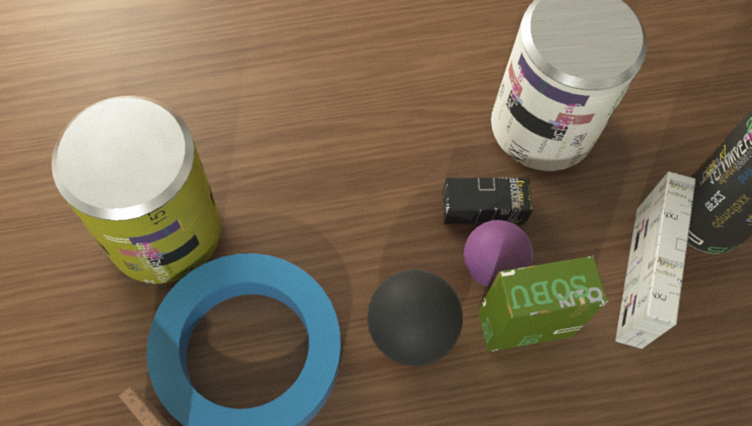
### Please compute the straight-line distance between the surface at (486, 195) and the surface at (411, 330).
0.114 m

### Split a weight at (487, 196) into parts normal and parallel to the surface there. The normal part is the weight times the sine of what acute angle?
90°

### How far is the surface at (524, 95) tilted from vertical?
0°

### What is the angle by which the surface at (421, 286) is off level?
23°

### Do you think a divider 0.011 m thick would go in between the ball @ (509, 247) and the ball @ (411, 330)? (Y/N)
Y

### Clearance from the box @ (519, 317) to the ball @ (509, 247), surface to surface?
0.007 m

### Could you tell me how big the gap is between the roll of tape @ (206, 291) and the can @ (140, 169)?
0.006 m

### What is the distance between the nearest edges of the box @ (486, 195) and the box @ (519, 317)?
0.053 m

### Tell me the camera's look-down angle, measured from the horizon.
66°

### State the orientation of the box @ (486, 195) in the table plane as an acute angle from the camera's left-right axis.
1°

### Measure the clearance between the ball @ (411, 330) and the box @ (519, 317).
0.016 m

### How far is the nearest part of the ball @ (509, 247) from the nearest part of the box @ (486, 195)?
0.008 m

